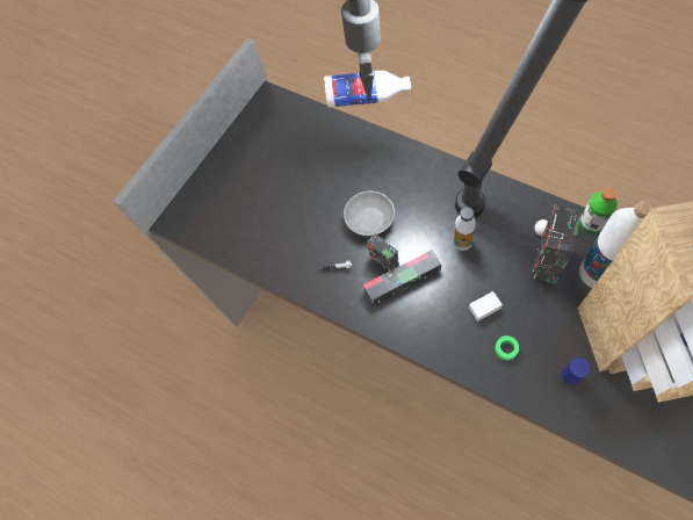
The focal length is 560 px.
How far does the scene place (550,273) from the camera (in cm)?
125.3

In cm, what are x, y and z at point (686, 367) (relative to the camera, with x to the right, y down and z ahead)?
(55.4, 17.5, 85.9)

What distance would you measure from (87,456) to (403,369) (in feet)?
3.791

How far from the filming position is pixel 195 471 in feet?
6.521

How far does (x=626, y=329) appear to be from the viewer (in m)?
1.019

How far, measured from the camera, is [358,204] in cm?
143.6

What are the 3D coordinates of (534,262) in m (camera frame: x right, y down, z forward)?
(0.459, 0.007, 1.320)

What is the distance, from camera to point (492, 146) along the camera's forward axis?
1.122 meters

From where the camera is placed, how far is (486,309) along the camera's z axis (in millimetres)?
1263

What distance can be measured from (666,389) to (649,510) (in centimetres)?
108.1

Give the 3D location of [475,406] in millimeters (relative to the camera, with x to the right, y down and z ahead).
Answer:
(461, 524, 1951)

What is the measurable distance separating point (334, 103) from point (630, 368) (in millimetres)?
841

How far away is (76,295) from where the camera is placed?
2.342m

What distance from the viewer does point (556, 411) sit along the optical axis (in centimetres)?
117.3

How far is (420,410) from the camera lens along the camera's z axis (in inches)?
77.61
